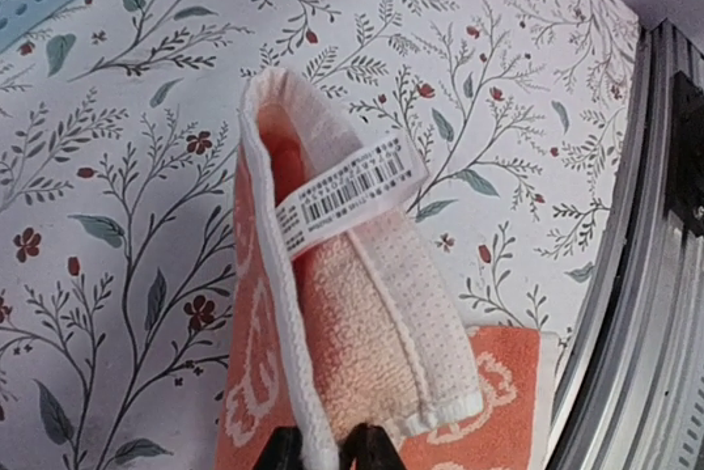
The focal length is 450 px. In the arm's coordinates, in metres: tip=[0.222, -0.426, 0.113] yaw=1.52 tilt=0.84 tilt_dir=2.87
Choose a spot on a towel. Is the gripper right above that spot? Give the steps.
Towel: at (351, 338)
Going straight down, the gripper lands at: (329, 443)
Offset right in the picture ≈ 0.002 m
Offset up in the picture ≈ 0.024 m
Picture right, in the arm's axes = (cos(yaw), sin(yaw)) = (cos(1.52), sin(1.52)) = (0.051, 0.999)
Picture up, in the arm's axes = (-sin(yaw), cos(yaw)) = (-0.999, 0.051)
Move = offset right × picture right + offset up × picture up = 0.002 × (0.051, 0.999) + 0.024 × (-0.999, 0.051) = (-0.024, 0.003) m
New position = tip + move = (0.222, -0.426) + (-0.024, 0.003) = (0.198, -0.423) m
Length of the move = √((-0.024)² + 0.003²) = 0.024 m
Lined up (within 0.02 m)? 0.024 ≥ 0.02, so no
